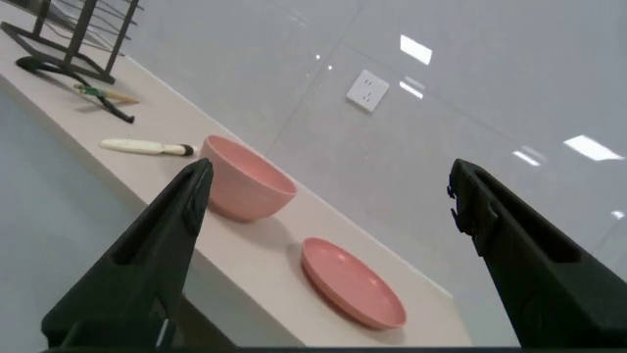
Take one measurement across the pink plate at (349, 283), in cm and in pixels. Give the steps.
Actual size ~ 16.4 cm
Opposite edges: (303, 245), (401, 326)
Size in pixels = sqrt((401 - 303)**2 + (326 - 245)**2) = 127 px
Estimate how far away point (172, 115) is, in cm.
74.1
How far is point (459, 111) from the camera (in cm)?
76.0
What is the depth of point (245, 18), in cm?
95.5
